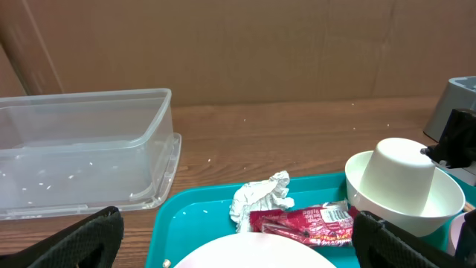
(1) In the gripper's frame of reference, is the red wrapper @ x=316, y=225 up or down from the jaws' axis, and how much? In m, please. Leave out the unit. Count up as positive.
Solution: -0.14
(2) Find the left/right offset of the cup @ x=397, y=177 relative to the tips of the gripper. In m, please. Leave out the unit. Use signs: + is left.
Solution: -0.17
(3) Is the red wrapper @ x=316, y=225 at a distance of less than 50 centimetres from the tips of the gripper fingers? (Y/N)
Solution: Y
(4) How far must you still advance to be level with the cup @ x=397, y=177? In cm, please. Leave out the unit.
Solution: 13
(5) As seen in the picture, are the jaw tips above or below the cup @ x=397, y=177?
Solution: below
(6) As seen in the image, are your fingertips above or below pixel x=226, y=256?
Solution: above
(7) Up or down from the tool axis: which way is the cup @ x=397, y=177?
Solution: down
